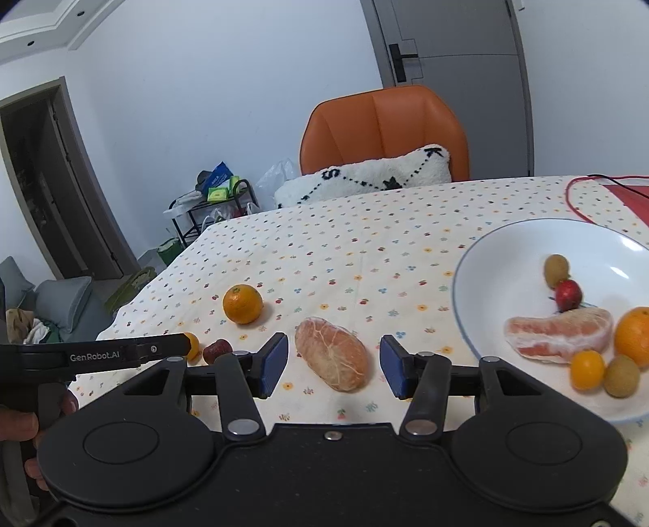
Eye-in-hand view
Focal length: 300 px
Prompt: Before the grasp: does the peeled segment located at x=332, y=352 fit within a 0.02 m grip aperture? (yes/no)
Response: no

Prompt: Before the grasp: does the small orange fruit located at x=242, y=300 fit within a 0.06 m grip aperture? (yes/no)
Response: yes

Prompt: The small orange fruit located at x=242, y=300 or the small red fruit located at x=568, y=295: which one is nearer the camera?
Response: the small red fruit

